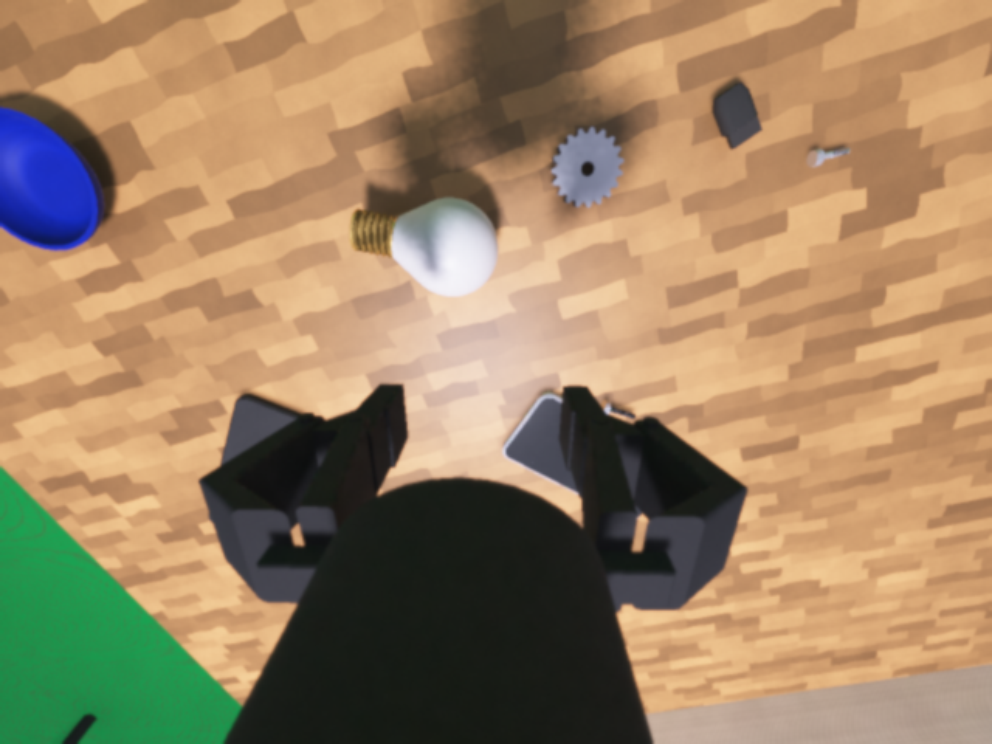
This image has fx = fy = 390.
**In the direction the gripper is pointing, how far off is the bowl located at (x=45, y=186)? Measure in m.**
Approx. 0.141 m.

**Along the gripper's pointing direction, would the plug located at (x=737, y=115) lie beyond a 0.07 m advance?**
Yes.

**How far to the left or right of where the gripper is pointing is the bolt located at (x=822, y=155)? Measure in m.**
Right by 0.203 m.

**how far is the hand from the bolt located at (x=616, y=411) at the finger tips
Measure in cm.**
Approx. 19.2 cm.

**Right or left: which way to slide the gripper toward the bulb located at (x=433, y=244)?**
Left.

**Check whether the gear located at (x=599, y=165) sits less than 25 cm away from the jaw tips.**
Yes.

